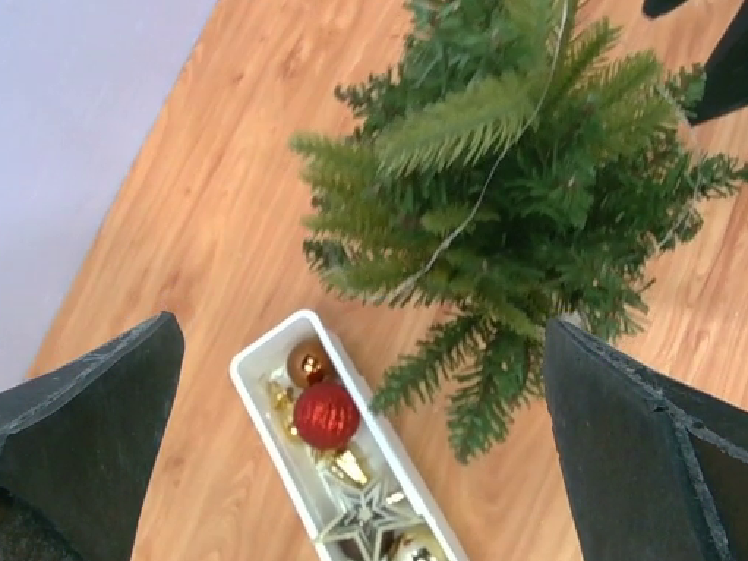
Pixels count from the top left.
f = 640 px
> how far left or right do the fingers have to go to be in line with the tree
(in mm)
right by 59
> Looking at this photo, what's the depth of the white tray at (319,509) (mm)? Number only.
545
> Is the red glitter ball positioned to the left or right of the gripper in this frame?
left
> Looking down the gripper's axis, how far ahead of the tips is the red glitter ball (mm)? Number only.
148
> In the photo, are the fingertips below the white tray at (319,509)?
no
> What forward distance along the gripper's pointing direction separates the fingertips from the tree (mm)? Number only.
95
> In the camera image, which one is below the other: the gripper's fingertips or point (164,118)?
the gripper's fingertips
